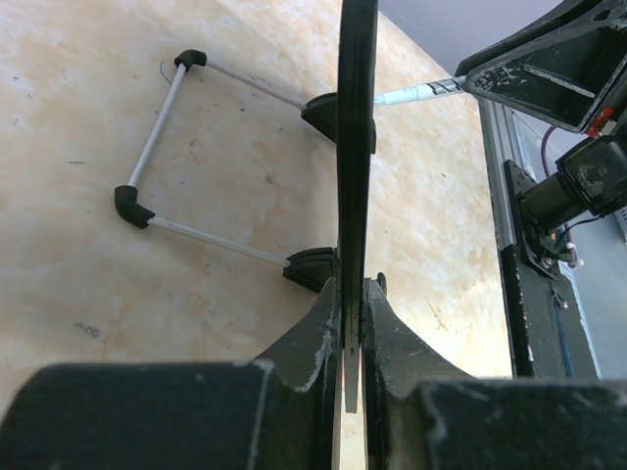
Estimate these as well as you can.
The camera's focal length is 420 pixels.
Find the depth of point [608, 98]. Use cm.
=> Point [608, 98] sits about 23.7 cm away.
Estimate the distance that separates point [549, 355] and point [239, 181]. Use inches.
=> Around 13.5 in.
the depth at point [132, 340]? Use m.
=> Around 0.203 m.
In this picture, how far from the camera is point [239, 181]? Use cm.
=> 29.0 cm or so.
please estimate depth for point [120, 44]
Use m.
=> It's 0.292 m away.
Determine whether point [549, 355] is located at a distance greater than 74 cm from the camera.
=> No.
